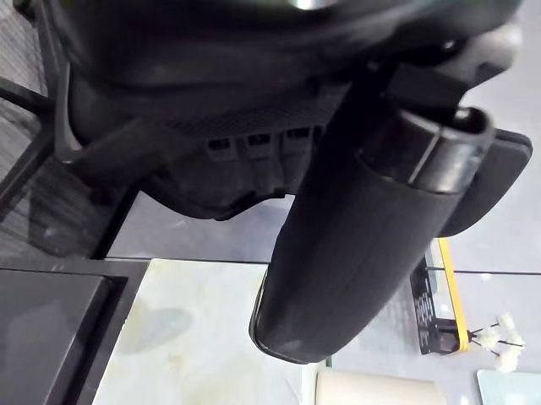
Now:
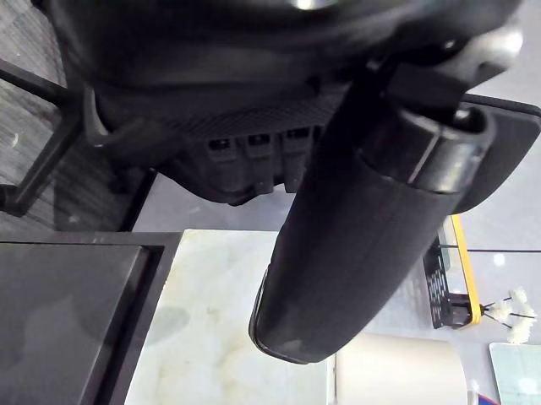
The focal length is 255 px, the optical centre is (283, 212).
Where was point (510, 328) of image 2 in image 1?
[498, 356]
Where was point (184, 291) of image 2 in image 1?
[145, 332]
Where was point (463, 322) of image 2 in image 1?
[451, 349]
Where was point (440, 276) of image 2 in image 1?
[427, 299]
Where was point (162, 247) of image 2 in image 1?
[125, 279]
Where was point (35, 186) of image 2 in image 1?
[9, 197]
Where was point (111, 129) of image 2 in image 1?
[85, 142]
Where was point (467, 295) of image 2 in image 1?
[454, 321]
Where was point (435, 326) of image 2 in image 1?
[423, 352]
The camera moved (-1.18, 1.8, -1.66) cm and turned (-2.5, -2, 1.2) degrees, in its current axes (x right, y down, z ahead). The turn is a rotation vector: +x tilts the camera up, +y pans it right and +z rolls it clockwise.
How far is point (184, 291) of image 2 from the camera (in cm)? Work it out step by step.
Same point in image 1: (145, 332)
Lens distortion: small
Corrected for the turn = (145, 332) rotated by (2.5, 2, -1.2) degrees = (161, 319)
Disparity in y = 319 − 291 = 28 px
Pixels from centre = 319 − 212 = 107 px
Depth = (focal length × move down − pixels from centre × move ahead) / disparity = (255 × 1.8 − 107 × (-1.66)) / 28 = (459 − (-177.62)) / 28 = 636.62 / 28 = 22.7 cm
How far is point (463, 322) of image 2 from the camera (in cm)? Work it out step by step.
Same point in image 1: (451, 349)
Lens distortion: small
Corrected for the turn = (451, 349) rotated by (2.5, 2, -1.2) degrees = (463, 334)
Disparity in y = 334 − 322 = 12 px
Pixels from centre = 334 − 212 = 122 px
Depth = (focal length × move down − pixels from centre × move ahead) / disparity = (255 × 1.8 − 122 × (-1.66)) / 12 = (459 − (-202.52)) / 12 = 661.52 / 12 = 55.1 cm
